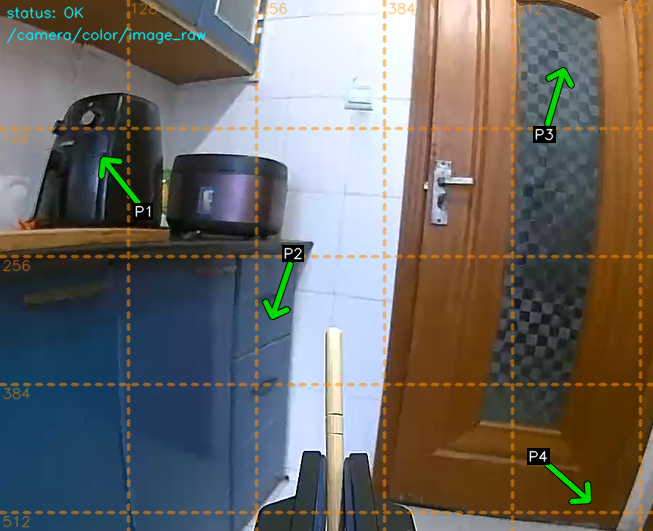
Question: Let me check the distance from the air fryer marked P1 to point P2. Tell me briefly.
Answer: roughly 62.1 cm

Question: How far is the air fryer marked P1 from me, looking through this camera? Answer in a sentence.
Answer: The camera is 78.1 cm from the air fryer marked P1.

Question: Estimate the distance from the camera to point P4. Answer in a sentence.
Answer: It's about 112.5 cm away.

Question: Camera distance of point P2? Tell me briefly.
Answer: Around 121.2 cm.

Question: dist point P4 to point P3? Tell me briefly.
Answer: Approximately 133.1 cm.

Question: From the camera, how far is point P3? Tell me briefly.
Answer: Maybe 112.9 cm.

